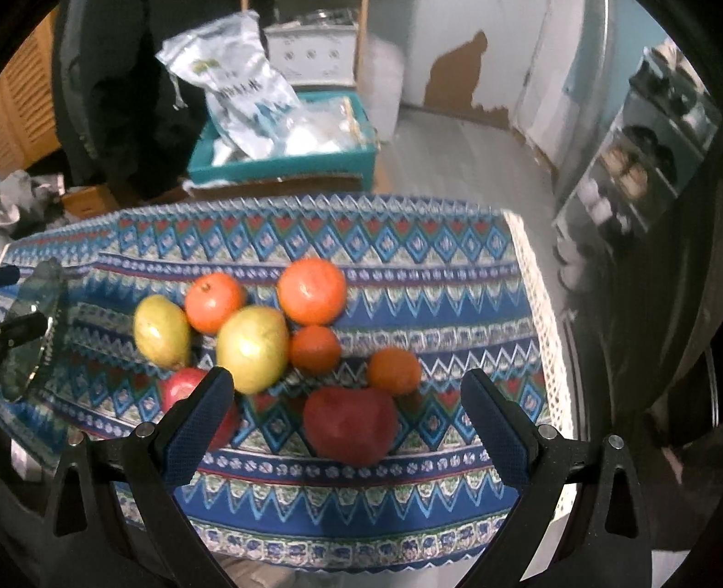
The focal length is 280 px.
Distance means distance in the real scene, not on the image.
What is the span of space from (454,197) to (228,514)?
1052 mm

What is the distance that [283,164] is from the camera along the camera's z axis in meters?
0.439

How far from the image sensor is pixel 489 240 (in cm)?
33.3

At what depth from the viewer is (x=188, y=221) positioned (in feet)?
1.025

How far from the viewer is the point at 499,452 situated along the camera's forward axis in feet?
0.241

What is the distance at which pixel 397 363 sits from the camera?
23.3cm

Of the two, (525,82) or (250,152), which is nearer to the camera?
(250,152)

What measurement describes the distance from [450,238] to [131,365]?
0.405m

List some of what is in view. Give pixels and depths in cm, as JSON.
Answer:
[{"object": "teal crate", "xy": [281, 163], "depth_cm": 43.5}]

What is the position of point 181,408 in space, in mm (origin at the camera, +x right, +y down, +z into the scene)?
(-58, 37, 73)

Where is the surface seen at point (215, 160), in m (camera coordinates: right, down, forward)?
(-0.293, -0.271, 0.472)

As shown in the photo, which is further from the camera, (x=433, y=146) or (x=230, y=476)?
(x=433, y=146)

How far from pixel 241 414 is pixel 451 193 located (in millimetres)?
977

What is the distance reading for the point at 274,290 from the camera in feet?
0.983

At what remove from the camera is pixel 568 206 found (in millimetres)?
835

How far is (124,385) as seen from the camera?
0.214m

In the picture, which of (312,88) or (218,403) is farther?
(312,88)

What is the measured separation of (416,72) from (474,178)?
71.2cm
